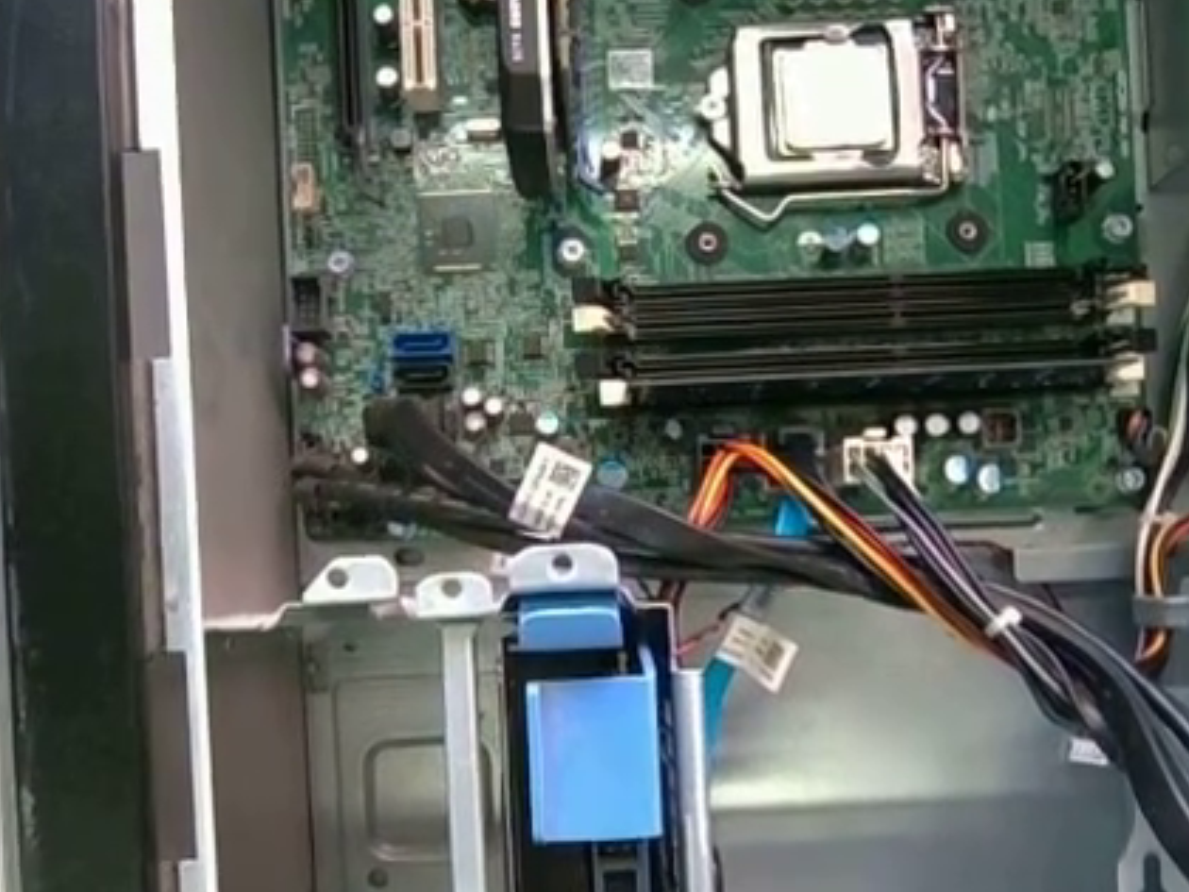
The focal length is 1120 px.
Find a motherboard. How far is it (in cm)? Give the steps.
Location: (652, 188)
Opposite edges: (287, 215), (1136, 215)
Apparent size = 1136 - 287 = 849 px
True size ≈ 24.5 cm
Distance from the camera = focal length × true size / apparent size = 1120 × 24.5 / 849 = 32.3 cm
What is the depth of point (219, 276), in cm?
26.1
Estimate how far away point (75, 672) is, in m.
0.16
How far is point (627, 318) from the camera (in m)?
0.31
